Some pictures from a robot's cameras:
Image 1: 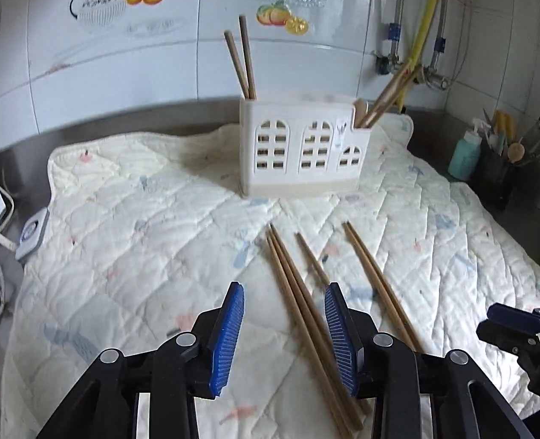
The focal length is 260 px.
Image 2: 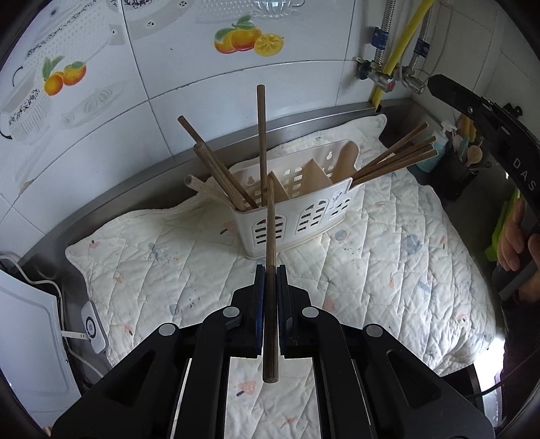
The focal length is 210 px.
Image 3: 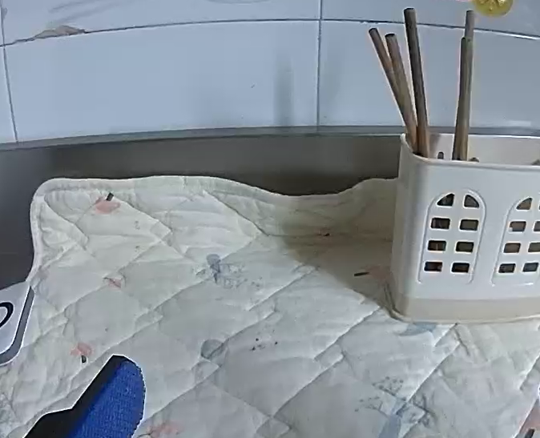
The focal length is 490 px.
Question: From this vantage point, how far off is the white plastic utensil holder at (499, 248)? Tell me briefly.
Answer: 35.2 cm, roughly.

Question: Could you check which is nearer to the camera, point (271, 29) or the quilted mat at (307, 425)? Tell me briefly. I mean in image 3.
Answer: I'd say the quilted mat at (307, 425).

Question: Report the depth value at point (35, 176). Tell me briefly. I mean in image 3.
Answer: About 49.6 cm.

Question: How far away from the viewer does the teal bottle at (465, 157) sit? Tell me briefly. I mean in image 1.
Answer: Approximately 47.9 cm.

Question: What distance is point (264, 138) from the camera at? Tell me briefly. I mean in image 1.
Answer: Roughly 32.5 cm.

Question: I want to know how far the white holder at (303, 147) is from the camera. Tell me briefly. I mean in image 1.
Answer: Close to 34.2 cm.

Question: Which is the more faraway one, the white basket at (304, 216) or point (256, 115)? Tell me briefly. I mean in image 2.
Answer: Point (256, 115).

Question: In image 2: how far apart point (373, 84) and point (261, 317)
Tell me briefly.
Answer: The distance is about 50.5 cm.

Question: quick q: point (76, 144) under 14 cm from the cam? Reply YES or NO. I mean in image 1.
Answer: NO

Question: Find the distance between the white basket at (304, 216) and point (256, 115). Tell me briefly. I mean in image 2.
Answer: Estimated: 19.0 cm.

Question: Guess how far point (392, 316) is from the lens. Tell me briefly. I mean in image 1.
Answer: Roughly 22.8 cm.

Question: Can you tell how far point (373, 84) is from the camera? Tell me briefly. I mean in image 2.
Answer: 36.1 cm, roughly.

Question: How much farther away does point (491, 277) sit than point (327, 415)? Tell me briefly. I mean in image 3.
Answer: 5.8 cm, approximately.

